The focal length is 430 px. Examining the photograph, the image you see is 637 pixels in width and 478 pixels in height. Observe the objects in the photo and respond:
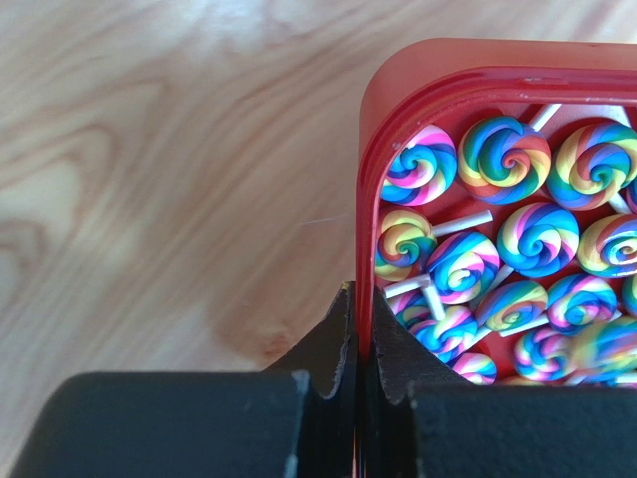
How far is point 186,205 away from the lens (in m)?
0.131

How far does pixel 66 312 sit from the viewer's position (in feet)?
0.408

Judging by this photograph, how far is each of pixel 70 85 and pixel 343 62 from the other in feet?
0.255

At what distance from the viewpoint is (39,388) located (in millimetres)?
128

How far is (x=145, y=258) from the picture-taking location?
131mm

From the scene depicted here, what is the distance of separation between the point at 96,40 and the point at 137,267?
6.0 cm

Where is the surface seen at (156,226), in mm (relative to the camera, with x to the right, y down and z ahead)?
(-46, -4, 129)

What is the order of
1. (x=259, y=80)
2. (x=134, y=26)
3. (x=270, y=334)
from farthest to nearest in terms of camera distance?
(x=270, y=334)
(x=259, y=80)
(x=134, y=26)

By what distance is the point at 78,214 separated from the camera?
4.61 inches

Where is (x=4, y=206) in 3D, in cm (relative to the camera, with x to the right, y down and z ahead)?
(-7.3, -0.8, 10.8)

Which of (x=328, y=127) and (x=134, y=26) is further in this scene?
(x=328, y=127)

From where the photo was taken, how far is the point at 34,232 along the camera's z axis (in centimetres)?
11.3

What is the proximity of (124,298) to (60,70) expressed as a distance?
0.062 meters

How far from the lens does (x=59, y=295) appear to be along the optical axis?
0.400 ft

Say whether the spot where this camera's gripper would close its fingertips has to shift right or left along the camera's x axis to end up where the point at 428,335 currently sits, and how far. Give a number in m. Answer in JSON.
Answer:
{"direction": "right", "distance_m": 0.022}

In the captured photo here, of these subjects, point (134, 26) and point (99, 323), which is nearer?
point (134, 26)

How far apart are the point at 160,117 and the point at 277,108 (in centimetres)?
3.4

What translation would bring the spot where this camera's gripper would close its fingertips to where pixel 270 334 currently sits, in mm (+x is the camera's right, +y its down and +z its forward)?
(-34, 16, 20)

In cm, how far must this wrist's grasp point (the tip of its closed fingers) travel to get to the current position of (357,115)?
6.4

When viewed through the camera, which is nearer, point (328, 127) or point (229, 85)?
point (229, 85)

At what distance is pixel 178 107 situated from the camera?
12.0 cm

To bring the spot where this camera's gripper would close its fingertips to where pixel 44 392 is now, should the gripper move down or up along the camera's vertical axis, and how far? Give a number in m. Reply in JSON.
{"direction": "down", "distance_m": 0.023}

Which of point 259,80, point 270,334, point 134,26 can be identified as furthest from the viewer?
point 270,334

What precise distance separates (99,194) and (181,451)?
102mm

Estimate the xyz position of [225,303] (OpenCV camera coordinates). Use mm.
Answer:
(-31, 22, 151)

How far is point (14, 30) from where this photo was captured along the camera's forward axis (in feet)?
0.320

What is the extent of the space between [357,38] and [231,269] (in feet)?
0.285
